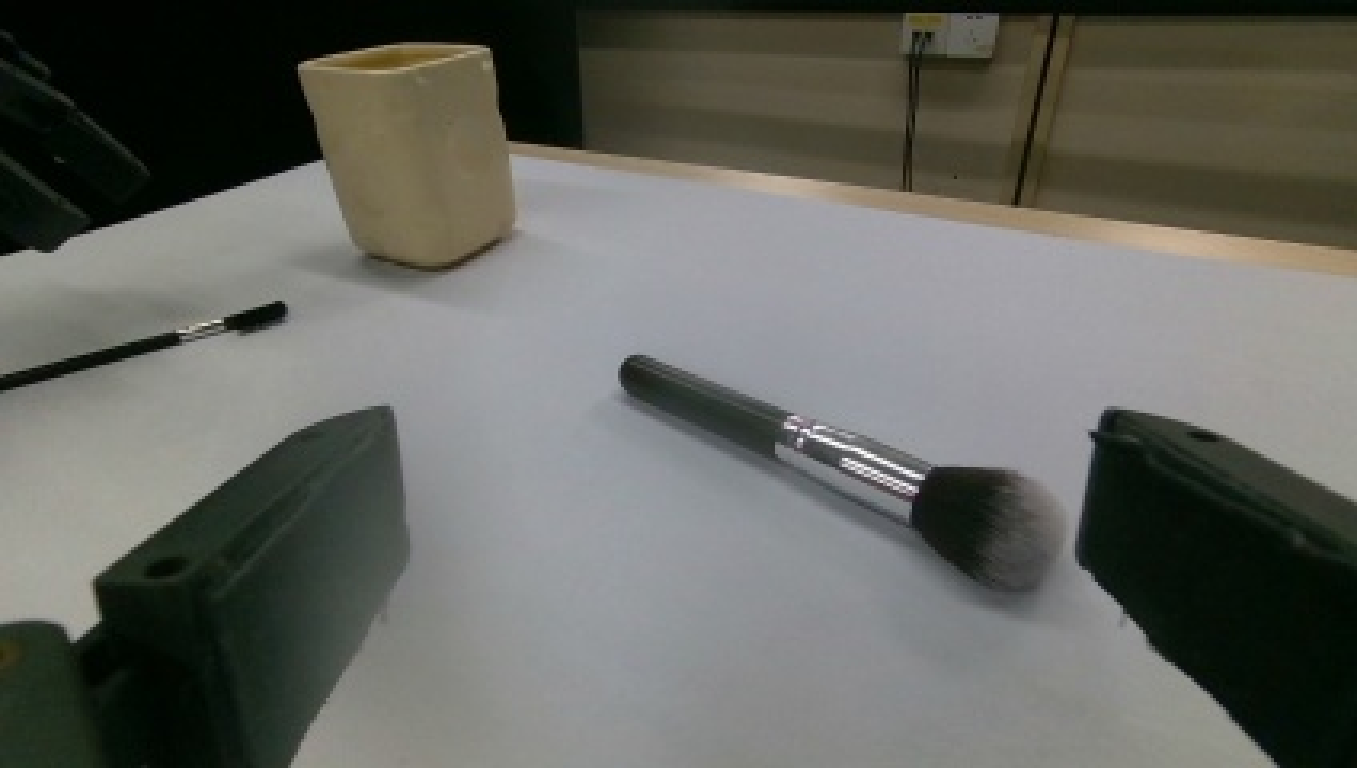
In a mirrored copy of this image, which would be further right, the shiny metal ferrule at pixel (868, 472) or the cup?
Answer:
the cup
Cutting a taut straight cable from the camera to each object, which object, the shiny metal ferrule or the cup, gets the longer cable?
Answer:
the cup
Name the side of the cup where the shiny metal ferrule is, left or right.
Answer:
right
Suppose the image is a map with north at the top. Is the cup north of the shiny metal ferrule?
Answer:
yes
